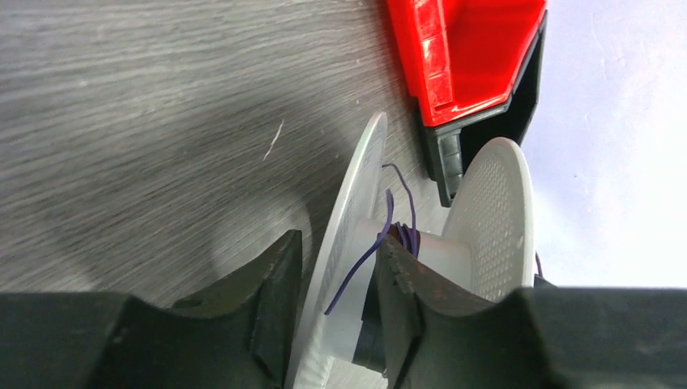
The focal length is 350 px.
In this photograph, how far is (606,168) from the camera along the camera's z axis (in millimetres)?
710

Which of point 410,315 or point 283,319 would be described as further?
point 283,319

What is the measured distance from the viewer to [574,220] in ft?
2.590

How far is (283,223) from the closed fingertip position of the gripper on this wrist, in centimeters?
7.6

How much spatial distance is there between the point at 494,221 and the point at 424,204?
225 millimetres

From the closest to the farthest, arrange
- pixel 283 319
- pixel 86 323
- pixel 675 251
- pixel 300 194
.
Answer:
pixel 86 323 < pixel 283 319 < pixel 300 194 < pixel 675 251

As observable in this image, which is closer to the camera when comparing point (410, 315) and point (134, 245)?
point (410, 315)

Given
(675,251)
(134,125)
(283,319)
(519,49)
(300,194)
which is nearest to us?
(283,319)

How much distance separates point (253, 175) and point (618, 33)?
0.732m

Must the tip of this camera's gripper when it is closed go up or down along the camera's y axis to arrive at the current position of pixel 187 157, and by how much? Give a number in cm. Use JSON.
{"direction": "up", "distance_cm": 3.5}

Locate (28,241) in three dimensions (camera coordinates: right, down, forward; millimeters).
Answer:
(-105, 15, 116)

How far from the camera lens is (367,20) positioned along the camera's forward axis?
24.0cm

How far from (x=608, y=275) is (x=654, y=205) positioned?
0.653 feet

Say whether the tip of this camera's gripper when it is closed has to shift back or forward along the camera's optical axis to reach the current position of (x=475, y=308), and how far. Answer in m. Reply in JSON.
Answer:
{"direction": "back", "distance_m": 0.077}

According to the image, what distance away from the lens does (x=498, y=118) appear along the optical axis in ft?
1.394

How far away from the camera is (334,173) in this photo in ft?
0.820

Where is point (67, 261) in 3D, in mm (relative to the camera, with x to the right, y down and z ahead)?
(-101, 24, 126)

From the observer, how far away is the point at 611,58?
0.630 metres

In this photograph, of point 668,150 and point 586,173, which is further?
point 586,173

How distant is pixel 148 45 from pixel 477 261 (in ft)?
0.615

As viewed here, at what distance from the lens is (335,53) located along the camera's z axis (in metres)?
0.221

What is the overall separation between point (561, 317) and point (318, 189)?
0.692ft

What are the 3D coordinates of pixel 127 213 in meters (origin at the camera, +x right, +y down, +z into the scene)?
(-0.087, 0.007, 0.140)

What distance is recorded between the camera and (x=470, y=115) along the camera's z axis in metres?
0.290

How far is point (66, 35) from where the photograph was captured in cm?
11.2

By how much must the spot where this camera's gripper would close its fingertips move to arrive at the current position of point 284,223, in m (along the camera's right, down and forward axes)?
(-0.034, -0.001, 0.069)

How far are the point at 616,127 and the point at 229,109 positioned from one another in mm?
775
